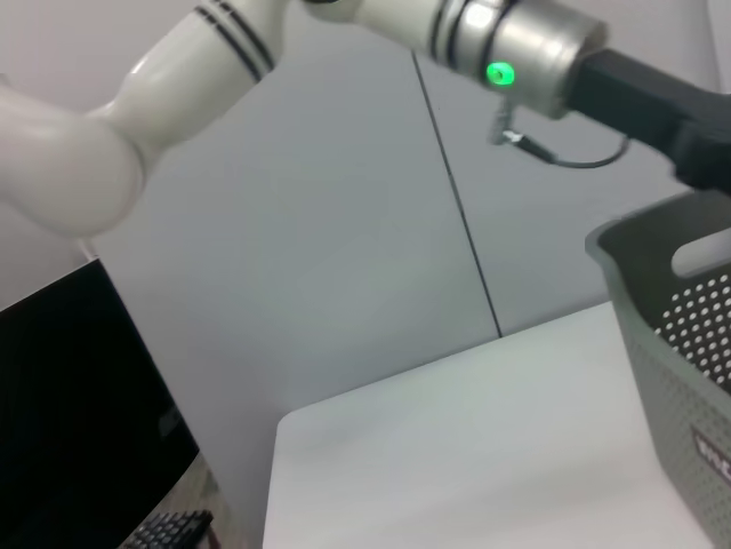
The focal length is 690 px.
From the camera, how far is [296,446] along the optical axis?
29.73 inches

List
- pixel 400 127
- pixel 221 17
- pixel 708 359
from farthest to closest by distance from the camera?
pixel 400 127 > pixel 708 359 > pixel 221 17

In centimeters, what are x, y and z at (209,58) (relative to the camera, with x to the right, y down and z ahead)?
(-9.6, -13.0, 41.1)

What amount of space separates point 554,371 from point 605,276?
27.7 centimetres

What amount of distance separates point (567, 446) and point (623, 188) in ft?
1.10

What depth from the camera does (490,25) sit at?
382 millimetres

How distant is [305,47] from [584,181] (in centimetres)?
34.0

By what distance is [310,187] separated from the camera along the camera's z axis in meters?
0.78

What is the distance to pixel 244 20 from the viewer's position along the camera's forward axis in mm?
412

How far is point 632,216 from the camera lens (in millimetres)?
507

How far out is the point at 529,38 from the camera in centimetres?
37.4

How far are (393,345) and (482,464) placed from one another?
0.864 ft

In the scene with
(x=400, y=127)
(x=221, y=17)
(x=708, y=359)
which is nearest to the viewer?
(x=221, y=17)

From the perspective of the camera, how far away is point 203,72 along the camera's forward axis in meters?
0.41

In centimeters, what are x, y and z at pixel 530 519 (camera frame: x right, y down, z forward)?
(12.0, 18.2, 52.9)

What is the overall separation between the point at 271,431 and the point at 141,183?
52.7 centimetres

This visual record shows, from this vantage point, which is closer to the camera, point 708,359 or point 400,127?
point 708,359

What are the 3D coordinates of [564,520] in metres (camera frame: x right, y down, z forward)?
(0.142, 0.178, 0.515)

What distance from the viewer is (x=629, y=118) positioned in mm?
368

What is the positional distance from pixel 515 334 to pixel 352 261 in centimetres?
21.0

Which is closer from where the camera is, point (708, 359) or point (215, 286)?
point (708, 359)

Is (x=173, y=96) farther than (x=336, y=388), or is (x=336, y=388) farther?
(x=336, y=388)

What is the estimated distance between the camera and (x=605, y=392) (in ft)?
2.11
